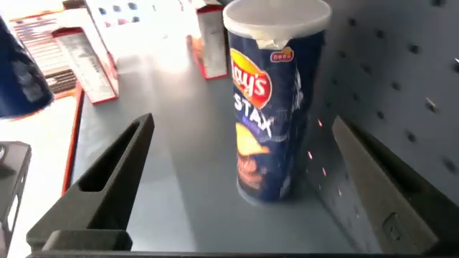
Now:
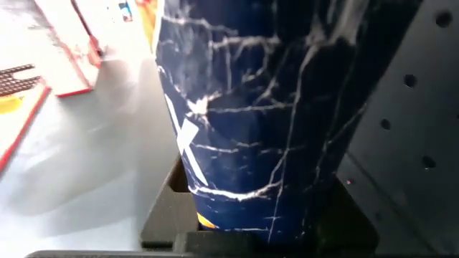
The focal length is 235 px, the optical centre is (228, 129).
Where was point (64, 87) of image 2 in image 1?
[97, 95]
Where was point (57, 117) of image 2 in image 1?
[95, 120]
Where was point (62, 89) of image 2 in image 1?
[95, 97]
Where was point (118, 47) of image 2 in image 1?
[128, 62]
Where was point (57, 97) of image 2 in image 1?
[92, 103]
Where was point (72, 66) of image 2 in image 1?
[103, 78]
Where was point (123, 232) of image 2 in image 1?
[168, 185]
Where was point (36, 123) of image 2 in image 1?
[82, 124]
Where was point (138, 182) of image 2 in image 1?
[170, 158]
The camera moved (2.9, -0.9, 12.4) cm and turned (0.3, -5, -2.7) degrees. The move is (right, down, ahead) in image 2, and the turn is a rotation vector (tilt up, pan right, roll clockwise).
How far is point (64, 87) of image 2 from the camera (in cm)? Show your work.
Match in image 1: (97, 95)
Lens distortion: small
Without the rotation = (97, 95) rotated by (-0.3, 5, 2.7) degrees = (124, 92)
Disparity in x = 124 − 64 = 60 px
Pixels from centre = 124 − 228 = -104 px
Depth = (focal length × move right − pixels from centre × move ahead) ÷ disparity = (235 × 2.9 − (-104) × 12.4) ÷ 60 = (681.5 − (-1289.6)) ÷ 60 = 1971.1 ÷ 60 = 32.9 cm
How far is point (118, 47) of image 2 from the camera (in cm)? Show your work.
Match in image 1: (128, 62)
Lens distortion: small
Without the rotation = (128, 62) rotated by (-0.3, 5, 2.7) degrees = (155, 61)
Disparity in x = 155 − 118 = 37 px
Pixels from centre = 155 − 228 = -73 px
Depth = (focal length × move right − pixels from centre × move ahead) ÷ disparity = (235 × 2.9 − (-73) × 12.4) ÷ 37 = (681.5 − (-905.2)) ÷ 37 = 1586.7 ÷ 37 = 42.9 cm
